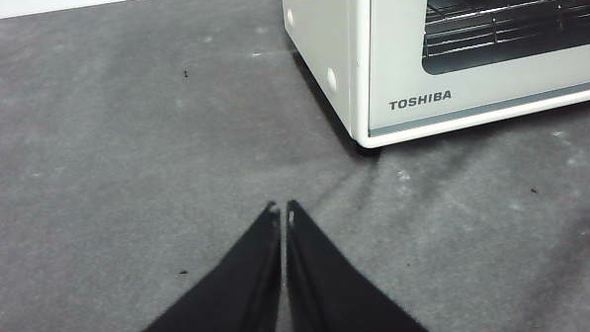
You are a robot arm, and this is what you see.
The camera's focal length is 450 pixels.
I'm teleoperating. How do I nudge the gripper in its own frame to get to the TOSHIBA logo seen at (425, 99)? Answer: 8.9 cm right, 2.2 cm down, 15.1 cm forward.
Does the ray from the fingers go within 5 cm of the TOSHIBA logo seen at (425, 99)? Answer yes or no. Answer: No.
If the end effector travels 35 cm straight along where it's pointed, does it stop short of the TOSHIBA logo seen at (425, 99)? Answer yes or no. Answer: No.
